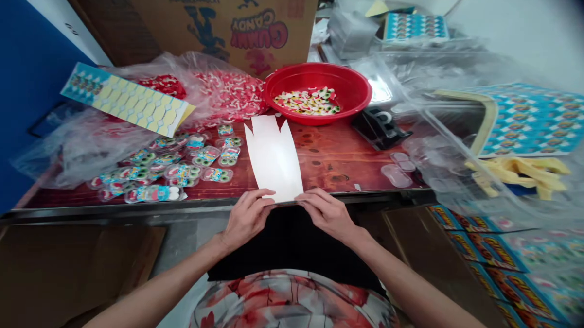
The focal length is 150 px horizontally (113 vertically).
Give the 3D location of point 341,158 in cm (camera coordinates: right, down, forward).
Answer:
(13.4, -1.8, 44.2)

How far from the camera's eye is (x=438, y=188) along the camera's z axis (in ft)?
1.298

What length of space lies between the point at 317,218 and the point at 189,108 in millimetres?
412

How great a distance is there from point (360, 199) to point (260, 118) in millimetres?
632

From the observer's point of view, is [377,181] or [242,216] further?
[377,181]

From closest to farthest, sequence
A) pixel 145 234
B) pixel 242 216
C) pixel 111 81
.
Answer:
pixel 242 216 < pixel 111 81 < pixel 145 234

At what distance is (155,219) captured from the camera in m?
0.801

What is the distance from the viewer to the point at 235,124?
0.472 metres

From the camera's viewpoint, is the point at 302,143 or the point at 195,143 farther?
the point at 302,143

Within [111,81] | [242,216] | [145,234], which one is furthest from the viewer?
[145,234]

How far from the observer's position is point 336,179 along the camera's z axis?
0.407 metres

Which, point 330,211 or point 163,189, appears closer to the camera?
point 330,211

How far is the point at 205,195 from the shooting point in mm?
345

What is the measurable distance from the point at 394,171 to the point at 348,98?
329mm

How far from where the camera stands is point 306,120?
0.430 m

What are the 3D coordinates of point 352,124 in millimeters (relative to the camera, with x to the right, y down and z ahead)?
(189, -168, 513)

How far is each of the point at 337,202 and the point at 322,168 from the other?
16.4 centimetres

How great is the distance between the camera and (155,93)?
1.037 feet

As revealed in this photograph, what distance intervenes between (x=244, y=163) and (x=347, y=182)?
0.906 feet

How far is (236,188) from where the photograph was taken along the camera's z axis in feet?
1.177

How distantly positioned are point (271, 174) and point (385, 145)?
0.325 metres

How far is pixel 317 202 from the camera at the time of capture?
263mm

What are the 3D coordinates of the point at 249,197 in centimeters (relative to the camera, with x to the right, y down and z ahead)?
(-7.8, 8.0, 26.7)
